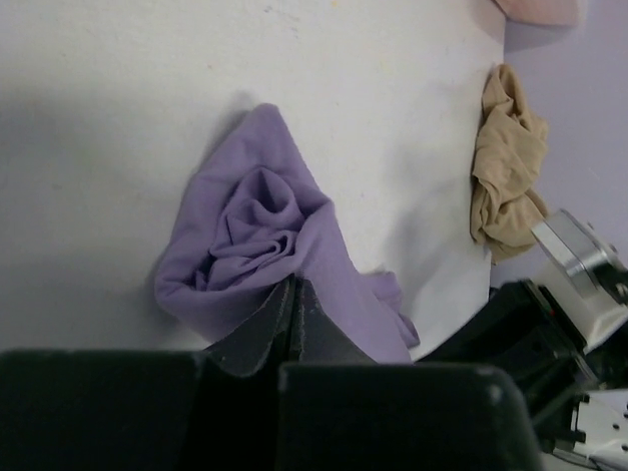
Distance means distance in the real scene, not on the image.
Q1. distance between the spot at (237, 23) and the spot at (353, 201)?
A1. 13.5 centimeters.

Q2. Need to know if the spot at (610, 108) is further from the camera than the spot at (237, 23). True or false?
A2. True.

Q3. Between the spot at (300, 50) and the spot at (23, 307), which is at greater depth?
A3. The spot at (300, 50).

